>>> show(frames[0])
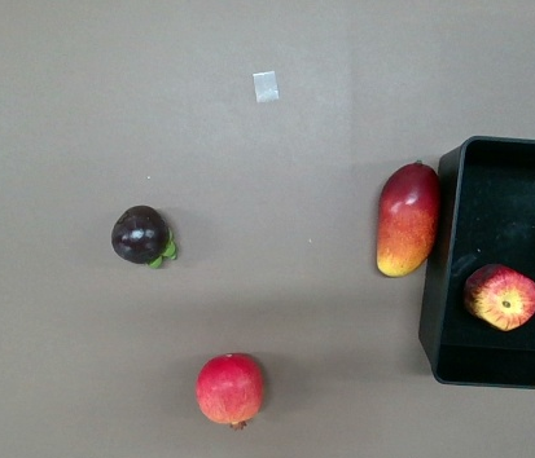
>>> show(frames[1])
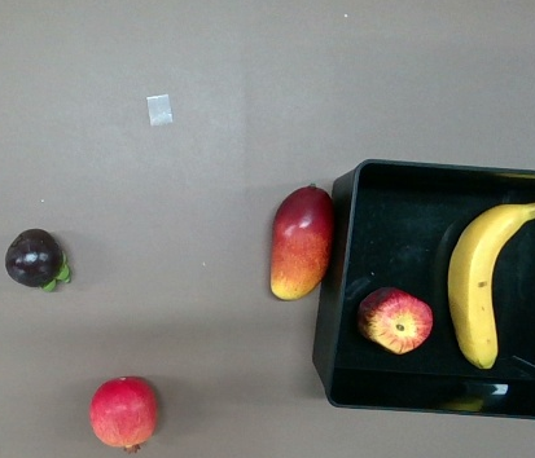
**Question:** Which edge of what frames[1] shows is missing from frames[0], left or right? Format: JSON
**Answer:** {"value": "right"}

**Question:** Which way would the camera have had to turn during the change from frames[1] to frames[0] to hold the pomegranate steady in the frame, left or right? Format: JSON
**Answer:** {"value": "right"}

